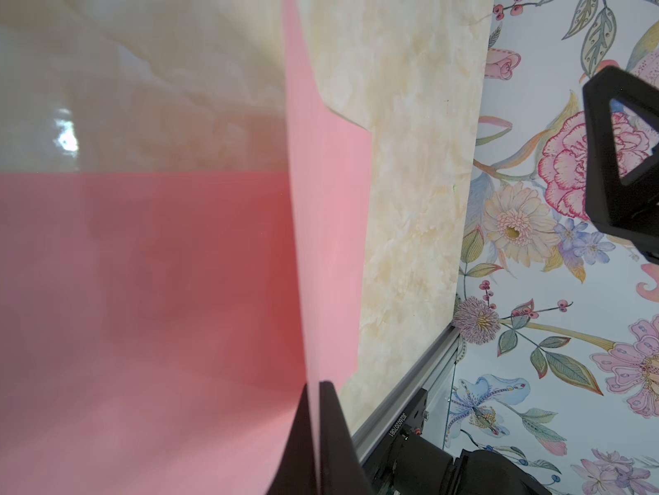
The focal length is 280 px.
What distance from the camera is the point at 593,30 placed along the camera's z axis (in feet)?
1.404

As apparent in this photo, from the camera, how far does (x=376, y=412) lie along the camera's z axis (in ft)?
1.019

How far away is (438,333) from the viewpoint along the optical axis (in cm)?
45.7

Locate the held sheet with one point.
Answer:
(328, 214)

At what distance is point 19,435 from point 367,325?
0.717 ft

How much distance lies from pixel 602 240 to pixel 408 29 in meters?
0.456

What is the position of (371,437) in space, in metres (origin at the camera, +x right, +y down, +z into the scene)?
(0.044, 0.190, 0.303)

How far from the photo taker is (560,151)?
1.537 ft

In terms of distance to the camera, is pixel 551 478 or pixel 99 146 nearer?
pixel 99 146

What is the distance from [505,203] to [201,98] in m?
0.562

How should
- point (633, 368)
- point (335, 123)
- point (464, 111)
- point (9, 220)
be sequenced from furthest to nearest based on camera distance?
point (633, 368) > point (464, 111) > point (335, 123) > point (9, 220)

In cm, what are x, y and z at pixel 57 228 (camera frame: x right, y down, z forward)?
(-8.4, -0.5, 8.2)

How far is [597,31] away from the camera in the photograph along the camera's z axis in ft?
1.397

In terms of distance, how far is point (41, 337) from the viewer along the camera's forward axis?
0.272 ft

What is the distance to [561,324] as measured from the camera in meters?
0.499

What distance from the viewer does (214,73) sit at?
113mm

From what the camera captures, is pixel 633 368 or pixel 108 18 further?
pixel 633 368

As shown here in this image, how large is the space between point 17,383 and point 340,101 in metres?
0.190
